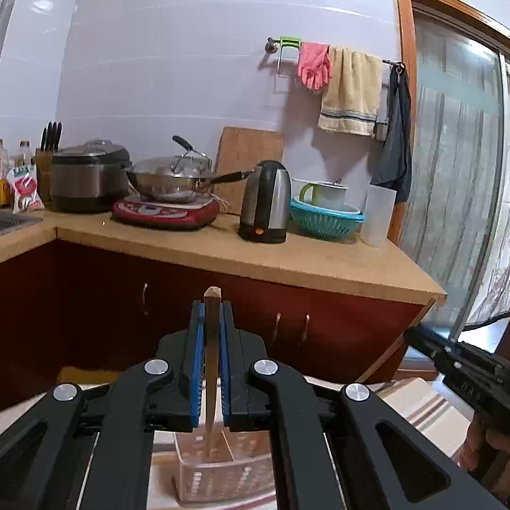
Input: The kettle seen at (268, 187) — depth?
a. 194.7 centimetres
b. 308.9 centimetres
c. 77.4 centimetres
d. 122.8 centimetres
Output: c
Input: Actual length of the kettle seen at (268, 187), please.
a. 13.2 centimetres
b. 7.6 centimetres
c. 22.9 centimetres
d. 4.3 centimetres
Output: c
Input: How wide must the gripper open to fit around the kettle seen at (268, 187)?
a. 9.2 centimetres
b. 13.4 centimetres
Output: b
